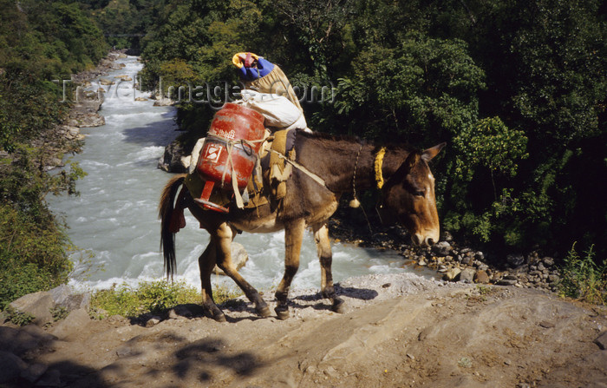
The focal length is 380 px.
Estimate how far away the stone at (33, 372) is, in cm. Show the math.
Edge pixels: (20, 372), (45, 372)
Real size ≈ 22.7 cm
Size in the image = 45 - 20 = 25 px
Distance = focal length · real size / size in the image = 380 · 22.7 / 25 = 345.0 cm
